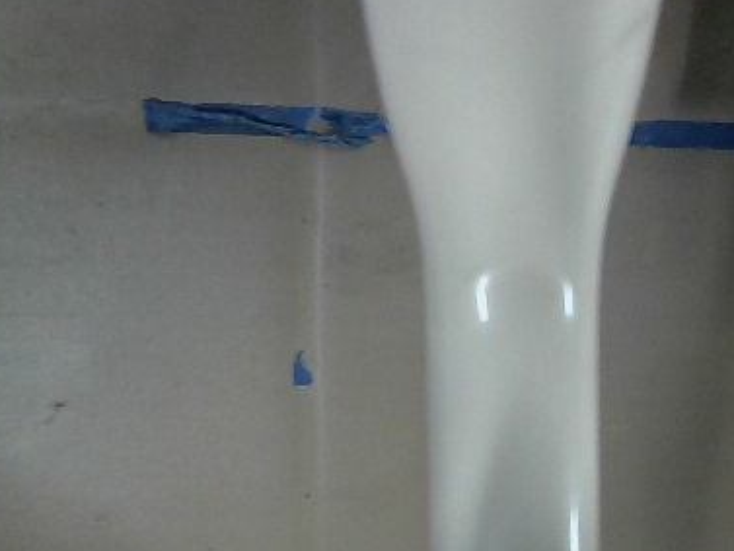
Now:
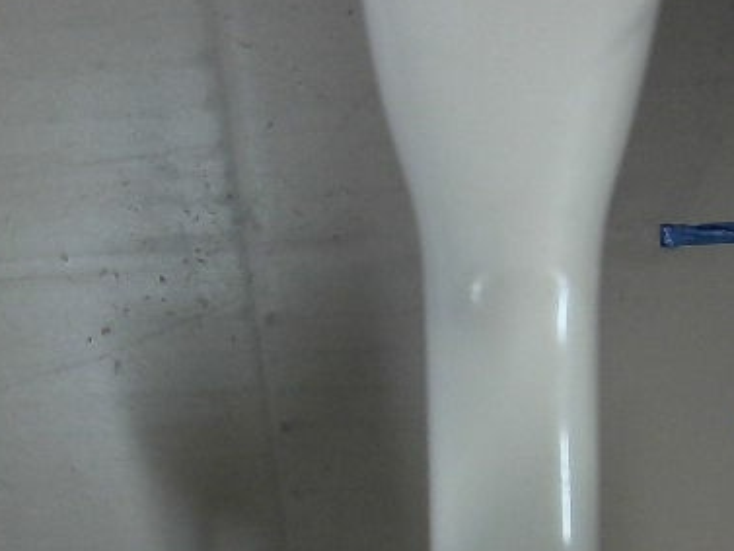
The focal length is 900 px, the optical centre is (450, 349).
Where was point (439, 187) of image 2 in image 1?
moved
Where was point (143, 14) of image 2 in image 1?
out of view
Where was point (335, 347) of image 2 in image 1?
out of view
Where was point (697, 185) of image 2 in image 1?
[194, 48]
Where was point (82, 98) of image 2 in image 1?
out of view
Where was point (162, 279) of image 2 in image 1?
out of view
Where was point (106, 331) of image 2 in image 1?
out of view
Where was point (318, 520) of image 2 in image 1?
out of view
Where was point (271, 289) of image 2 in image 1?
out of view
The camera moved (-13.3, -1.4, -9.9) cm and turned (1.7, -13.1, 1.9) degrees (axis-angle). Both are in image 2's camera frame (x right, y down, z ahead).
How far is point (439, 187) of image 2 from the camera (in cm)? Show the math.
In image 1: it moved, so can't triangulate
Depth by eye ≈ 13.2 cm
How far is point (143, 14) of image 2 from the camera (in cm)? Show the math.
In image 1: out of view, so can't triangulate
Depth by eye ≈ 39.8 cm
